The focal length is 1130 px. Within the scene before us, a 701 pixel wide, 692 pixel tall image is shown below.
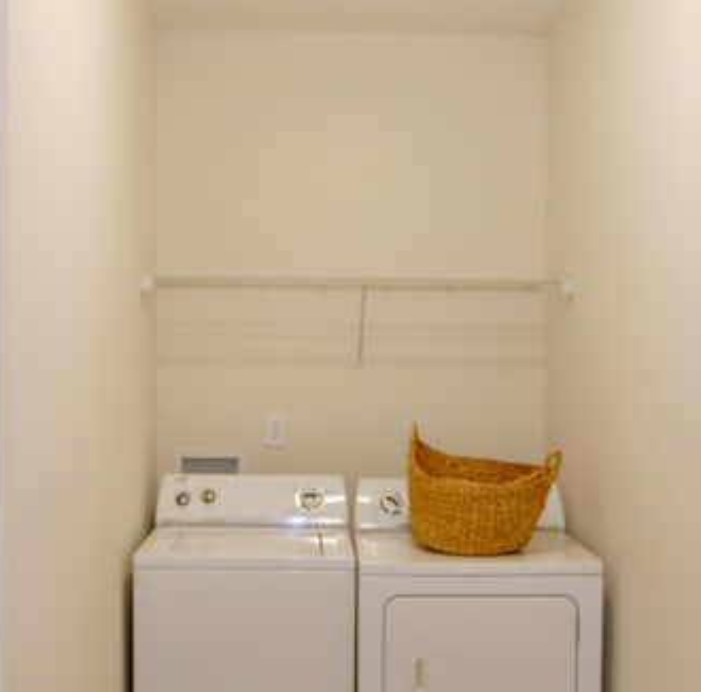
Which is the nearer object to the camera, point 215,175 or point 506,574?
point 506,574

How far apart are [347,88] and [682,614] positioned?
6.79 feet

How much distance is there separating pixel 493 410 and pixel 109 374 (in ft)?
4.83

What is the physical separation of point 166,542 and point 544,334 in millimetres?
1419

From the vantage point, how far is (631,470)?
108 inches

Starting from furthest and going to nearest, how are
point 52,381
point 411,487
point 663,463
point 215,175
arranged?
point 215,175
point 411,487
point 663,463
point 52,381

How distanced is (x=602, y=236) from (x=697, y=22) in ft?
2.62

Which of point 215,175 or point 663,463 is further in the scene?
point 215,175

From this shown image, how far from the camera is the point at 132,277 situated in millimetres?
3092

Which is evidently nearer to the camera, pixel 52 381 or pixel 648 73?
pixel 52 381

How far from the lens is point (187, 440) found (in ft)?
12.0

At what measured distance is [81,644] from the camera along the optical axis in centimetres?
232

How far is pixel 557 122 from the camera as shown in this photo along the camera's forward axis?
358 cm

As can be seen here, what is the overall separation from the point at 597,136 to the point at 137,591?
1730 mm

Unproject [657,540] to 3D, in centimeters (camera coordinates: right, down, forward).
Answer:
(70, 45, 255)

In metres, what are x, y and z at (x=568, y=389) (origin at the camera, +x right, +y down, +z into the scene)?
(0.66, 0.13, 3.37)

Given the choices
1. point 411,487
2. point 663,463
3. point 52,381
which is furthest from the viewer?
point 411,487

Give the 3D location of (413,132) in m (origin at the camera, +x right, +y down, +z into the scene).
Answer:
(0.21, -0.69, 3.71)

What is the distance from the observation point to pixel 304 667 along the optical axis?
2.93m

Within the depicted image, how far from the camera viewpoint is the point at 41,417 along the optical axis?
6.25 ft

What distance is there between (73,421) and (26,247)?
0.50m

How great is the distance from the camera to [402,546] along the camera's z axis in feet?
10.2

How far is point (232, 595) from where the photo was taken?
2936mm
